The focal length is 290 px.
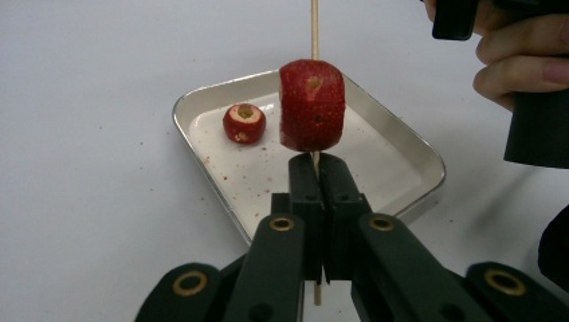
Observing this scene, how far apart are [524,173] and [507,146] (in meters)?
0.136

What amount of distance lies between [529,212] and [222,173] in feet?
0.715

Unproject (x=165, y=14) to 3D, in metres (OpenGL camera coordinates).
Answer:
(-0.130, 0.163, -0.320)

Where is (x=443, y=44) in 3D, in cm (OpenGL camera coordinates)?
(21.7, 15.6, -39.0)

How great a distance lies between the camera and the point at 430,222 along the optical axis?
18.7 centimetres

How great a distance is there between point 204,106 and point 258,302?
0.618ft

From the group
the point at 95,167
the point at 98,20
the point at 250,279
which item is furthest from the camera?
the point at 98,20

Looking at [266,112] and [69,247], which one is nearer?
[69,247]

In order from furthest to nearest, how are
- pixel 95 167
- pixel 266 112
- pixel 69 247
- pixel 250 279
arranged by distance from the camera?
pixel 266 112 → pixel 95 167 → pixel 69 247 → pixel 250 279

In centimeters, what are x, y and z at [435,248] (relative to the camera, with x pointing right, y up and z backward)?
(9.2, -5.4, -17.5)

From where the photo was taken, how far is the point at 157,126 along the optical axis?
0.206m

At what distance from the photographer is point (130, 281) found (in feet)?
0.448

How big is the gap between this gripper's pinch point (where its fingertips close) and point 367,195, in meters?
0.091

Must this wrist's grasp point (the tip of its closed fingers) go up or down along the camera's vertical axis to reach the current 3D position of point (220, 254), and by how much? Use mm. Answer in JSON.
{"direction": "down", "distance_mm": 43}

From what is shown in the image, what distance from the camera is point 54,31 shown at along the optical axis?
26.4 centimetres

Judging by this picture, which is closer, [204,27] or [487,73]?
[487,73]

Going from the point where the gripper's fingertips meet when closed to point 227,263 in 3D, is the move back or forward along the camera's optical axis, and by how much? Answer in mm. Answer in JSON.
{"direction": "forward", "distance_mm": 37}

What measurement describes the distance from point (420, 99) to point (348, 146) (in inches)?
4.74

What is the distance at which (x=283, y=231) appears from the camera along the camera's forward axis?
67 mm

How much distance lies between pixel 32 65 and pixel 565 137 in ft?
1.119

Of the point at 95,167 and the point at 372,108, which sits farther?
the point at 372,108

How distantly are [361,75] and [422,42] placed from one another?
0.153m

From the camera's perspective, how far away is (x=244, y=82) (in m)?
0.228

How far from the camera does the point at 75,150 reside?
0.181 metres

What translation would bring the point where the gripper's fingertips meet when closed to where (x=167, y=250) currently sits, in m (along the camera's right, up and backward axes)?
(-0.070, -0.040, -0.036)

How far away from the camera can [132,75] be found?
240mm

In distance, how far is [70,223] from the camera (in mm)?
150
